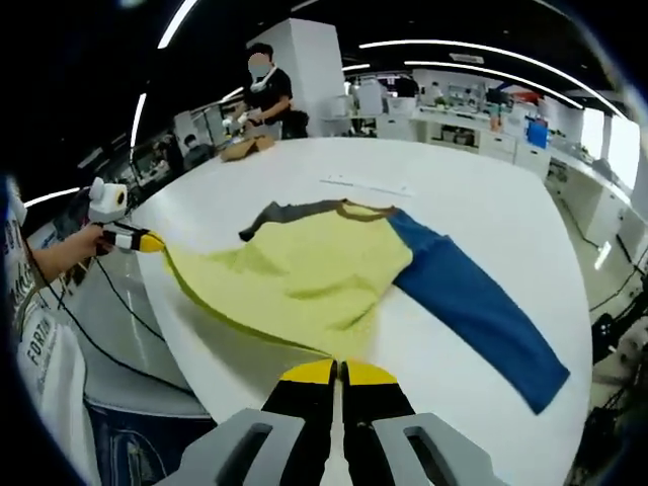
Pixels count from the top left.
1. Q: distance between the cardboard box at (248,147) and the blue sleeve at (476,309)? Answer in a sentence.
It's about 141.2 cm.
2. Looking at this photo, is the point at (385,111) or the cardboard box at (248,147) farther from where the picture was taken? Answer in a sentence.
The more distant is the point at (385,111).
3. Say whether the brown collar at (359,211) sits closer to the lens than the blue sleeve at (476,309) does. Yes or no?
no
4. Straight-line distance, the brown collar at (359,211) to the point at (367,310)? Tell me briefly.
~24.9 cm
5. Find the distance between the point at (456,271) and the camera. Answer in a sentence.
The point at (456,271) sits about 29.2 cm away.
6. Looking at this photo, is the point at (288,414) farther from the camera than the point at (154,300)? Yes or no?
no
